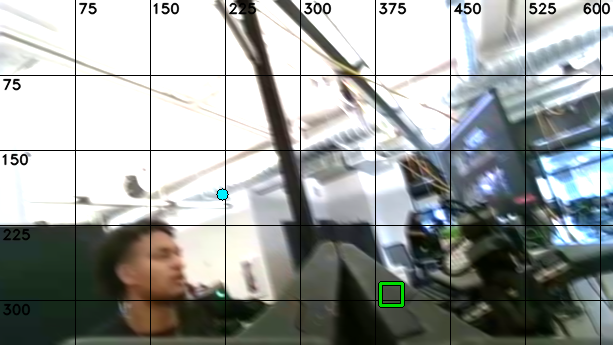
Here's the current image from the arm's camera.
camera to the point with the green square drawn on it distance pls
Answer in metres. ~0.07 m
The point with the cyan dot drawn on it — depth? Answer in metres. ~4.54 m
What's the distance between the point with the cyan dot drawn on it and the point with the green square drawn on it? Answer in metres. ~4.59 m
